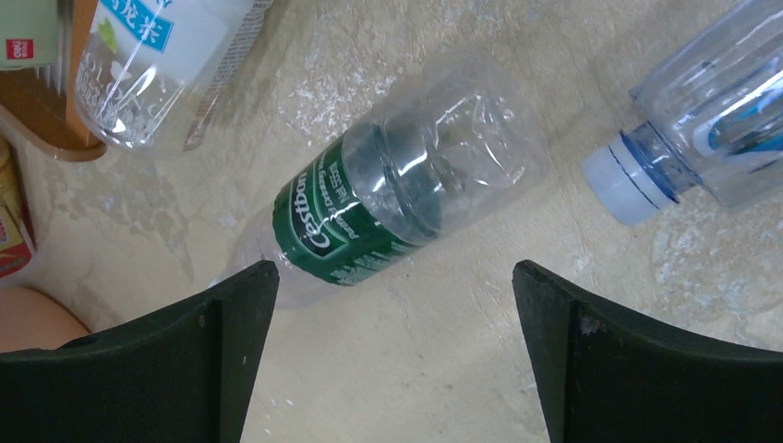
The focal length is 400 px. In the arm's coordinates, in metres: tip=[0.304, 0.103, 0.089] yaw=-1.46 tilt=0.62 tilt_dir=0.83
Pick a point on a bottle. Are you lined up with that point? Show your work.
Bottle: pixel (439, 157)
Spot straight below the gripper: (419, 242)
Offset right in the image ~ 0.007 m
Offset up in the image ~ 0.037 m
Image right, in the arm's axes = (cos(yaw), sin(yaw)) = (cos(-1.46), sin(-1.46)) = (0.111, -0.994)
Image up, in the arm's axes = (-sin(yaw), cos(yaw)) = (0.994, 0.111)
Move = offset right * image right + offset up * image up = 0.007 * (0.111, -0.994) + 0.037 * (0.994, 0.111) = (0.038, -0.003) m
New position = tip + move = (0.304, 0.103) + (0.038, -0.003) = (0.342, 0.100) m
Length of the move = sqrt(0.038**2 + (-0.003)**2) = 0.038 m
Lined up (within 0.02 m)? 0.038 >= 0.02, so no
